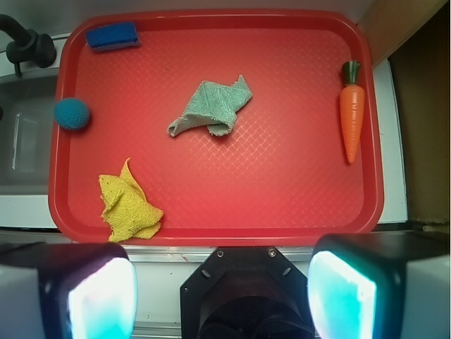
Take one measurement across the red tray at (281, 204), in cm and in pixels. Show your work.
Actual size: about 41.7 cm
Opposite edges: (54, 129), (377, 126)
Size in pixels = sqrt((377 - 54)^2 + (129 - 126)^2) = 323 px
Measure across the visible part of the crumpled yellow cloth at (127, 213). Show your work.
Actual size: about 8.4 cm
Opposite edges: (105, 174), (142, 238)
Size in pixels = sqrt((142 - 105)^2 + (238 - 174)^2) = 74 px
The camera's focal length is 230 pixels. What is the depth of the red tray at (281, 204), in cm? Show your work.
Distance from the camera = focal length * actual size / size in pixels = 230 * 41.7 / 323 = 29.7 cm
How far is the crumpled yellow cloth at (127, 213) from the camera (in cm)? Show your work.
Distance from the camera = focal length * actual size / size in pixels = 230 * 8.4 / 74 = 26.1 cm
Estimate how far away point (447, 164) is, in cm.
22.8
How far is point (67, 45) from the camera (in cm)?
30.4
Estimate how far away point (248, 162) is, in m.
0.295
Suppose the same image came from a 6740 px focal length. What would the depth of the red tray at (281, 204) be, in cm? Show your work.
Distance from the camera = focal length * actual size / size in pixels = 6740 * 41.7 / 323 = 870.1 cm
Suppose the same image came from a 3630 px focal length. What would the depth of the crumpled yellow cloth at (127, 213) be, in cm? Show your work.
Distance from the camera = focal length * actual size / size in pixels = 3630 * 8.4 / 74 = 412.1 cm
